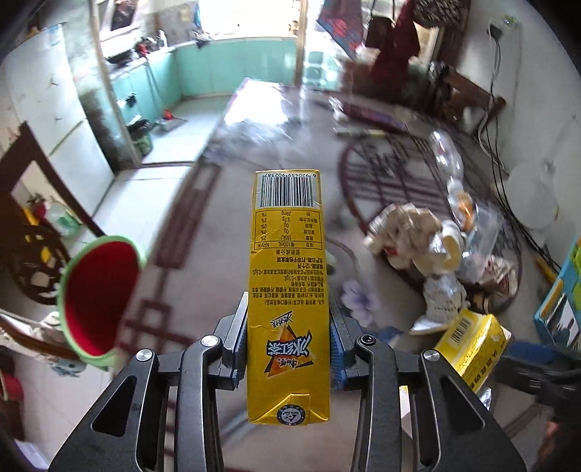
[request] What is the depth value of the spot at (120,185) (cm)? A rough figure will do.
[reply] 135 centimeters
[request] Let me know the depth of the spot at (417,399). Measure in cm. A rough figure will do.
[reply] 5 centimeters
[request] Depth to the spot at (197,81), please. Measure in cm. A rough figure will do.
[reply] 202 centimeters
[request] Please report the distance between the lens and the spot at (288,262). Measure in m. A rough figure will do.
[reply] 0.10 meters
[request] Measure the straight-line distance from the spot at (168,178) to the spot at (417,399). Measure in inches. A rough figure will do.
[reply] 66 inches
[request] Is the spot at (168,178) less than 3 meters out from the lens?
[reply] Yes
